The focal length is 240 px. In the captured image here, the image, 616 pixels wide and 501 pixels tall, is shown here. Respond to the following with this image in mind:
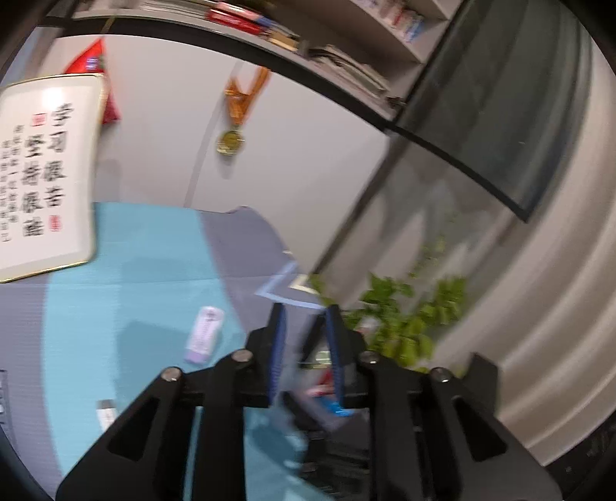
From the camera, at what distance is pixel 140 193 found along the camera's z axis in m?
0.473

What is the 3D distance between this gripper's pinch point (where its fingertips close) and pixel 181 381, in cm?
8.1

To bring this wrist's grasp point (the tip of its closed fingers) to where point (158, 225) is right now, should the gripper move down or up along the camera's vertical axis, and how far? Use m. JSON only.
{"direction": "up", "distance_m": 0.078}

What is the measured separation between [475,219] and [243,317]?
639 millimetres

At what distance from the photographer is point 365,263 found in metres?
0.911

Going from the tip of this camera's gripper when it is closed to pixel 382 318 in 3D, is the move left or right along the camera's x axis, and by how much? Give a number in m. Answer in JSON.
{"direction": "right", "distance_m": 0.167}

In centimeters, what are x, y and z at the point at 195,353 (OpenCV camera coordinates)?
(-11.6, 10.4, 20.6)

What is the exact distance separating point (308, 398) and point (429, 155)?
31.58 inches

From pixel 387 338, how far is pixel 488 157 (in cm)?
57.6

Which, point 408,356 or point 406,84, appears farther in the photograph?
point 406,84

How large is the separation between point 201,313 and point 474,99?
885 mm

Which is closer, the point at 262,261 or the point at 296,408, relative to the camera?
the point at 296,408

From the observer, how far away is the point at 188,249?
1.080 feet

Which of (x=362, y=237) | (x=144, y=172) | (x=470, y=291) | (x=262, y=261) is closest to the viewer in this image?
(x=262, y=261)

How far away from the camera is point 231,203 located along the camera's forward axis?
62.3 centimetres

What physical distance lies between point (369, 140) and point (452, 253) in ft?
1.395

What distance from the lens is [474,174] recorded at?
0.479 meters

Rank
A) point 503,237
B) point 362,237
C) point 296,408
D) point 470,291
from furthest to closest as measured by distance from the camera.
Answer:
point 362,237 > point 470,291 > point 503,237 > point 296,408

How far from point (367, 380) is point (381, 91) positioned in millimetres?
886

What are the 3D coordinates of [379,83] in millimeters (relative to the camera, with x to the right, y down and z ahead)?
(243, -584, 639)

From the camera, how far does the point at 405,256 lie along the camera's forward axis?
0.729m

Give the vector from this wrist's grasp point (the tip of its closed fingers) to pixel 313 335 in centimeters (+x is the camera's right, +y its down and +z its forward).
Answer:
(0.4, 2.8, 3.8)

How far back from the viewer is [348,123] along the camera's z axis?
597mm

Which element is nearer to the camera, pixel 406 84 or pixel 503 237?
pixel 503 237

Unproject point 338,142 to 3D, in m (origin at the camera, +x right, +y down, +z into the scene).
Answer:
(0.084, -0.317, 0.628)

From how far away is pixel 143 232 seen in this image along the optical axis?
304 mm

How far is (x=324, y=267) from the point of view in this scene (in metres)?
1.025
